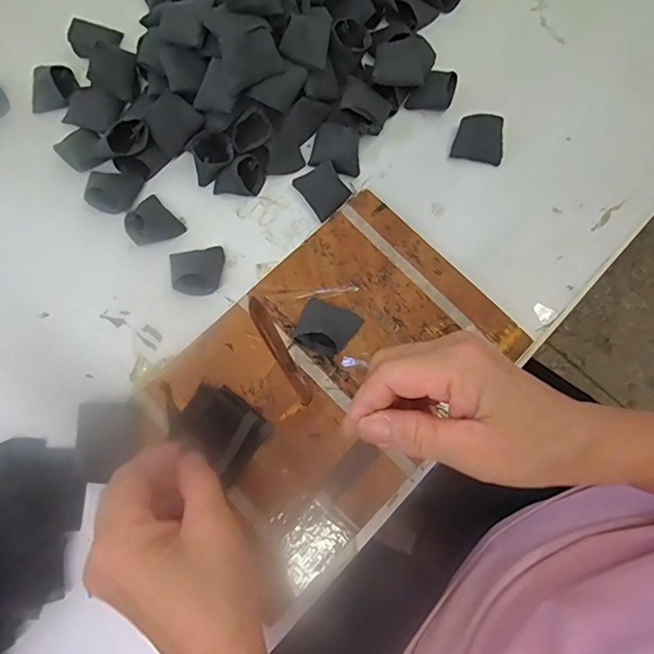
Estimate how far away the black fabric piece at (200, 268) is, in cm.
37.8
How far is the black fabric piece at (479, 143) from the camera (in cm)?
40.7
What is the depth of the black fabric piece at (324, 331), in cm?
35.3
